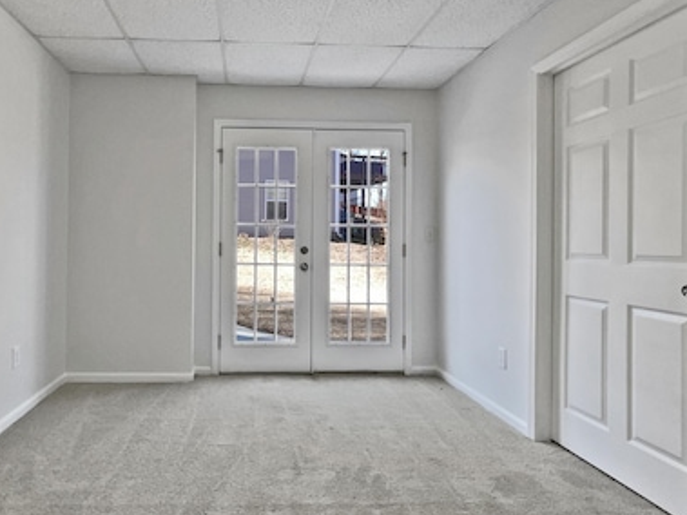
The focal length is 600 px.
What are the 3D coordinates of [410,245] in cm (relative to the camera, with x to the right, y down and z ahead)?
(53, -10, 507)

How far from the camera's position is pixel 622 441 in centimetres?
291

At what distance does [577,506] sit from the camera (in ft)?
8.64

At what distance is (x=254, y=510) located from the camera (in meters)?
2.41

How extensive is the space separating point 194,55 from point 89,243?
5.33ft

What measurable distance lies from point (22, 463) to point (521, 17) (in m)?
3.53

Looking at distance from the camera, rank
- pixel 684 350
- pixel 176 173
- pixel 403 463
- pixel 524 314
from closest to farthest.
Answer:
pixel 684 350
pixel 403 463
pixel 524 314
pixel 176 173

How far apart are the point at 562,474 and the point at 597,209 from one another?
1.26 m

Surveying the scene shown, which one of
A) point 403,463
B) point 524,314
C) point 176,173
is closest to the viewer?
point 403,463

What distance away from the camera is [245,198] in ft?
15.9

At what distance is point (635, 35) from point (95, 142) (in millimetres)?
3542

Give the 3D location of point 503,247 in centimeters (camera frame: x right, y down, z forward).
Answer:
(97, -7, 390)

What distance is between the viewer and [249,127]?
480 cm

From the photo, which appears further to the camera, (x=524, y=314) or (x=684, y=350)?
(x=524, y=314)

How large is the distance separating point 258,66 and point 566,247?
242cm

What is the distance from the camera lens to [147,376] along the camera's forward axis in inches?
176

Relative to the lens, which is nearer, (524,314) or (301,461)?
(301,461)

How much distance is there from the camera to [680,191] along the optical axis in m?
2.53

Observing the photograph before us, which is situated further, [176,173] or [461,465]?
[176,173]

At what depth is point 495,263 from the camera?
401cm

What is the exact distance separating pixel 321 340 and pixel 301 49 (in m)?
2.30

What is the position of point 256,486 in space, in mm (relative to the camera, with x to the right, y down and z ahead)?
(-392, 1003, 2644)

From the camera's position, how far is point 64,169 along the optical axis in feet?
14.0
